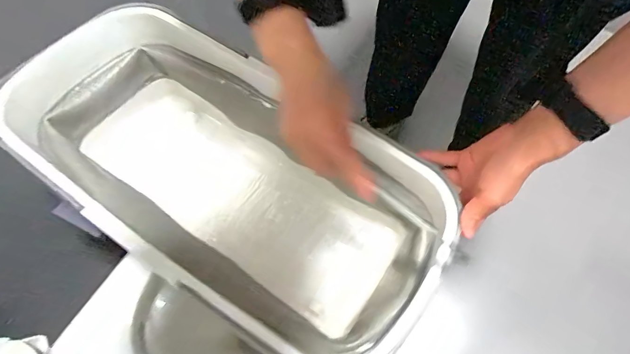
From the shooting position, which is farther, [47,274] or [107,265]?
[107,265]

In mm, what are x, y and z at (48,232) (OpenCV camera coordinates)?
(-404, 88, 639)

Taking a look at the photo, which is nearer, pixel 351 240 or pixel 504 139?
pixel 504 139

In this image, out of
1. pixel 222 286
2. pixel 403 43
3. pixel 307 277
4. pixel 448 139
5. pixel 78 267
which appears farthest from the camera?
pixel 448 139

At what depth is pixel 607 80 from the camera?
274 mm

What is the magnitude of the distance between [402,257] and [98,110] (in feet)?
1.506

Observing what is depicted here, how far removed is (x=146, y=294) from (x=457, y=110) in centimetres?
79.7

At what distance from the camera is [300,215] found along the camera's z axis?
55.0cm

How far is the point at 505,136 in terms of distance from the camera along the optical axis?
0.347 m

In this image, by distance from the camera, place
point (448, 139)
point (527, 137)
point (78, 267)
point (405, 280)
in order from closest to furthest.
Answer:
point (527, 137), point (405, 280), point (78, 267), point (448, 139)

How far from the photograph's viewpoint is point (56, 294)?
25.56 inches

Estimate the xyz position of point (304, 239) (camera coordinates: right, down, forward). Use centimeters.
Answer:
(-1.1, 9.0, 53.9)

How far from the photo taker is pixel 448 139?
95.0 cm

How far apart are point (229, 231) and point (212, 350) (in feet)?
0.772

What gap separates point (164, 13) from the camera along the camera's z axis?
1.726 feet

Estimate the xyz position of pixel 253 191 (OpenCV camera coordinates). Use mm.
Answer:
(-86, 23, 571)

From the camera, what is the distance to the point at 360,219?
546mm

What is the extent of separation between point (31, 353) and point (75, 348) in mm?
61

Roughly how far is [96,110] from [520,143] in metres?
0.543

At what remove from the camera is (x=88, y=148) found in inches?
23.51

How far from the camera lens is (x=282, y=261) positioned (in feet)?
1.721

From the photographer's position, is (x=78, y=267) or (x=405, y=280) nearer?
(x=405, y=280)

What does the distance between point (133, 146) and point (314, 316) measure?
39.7 centimetres
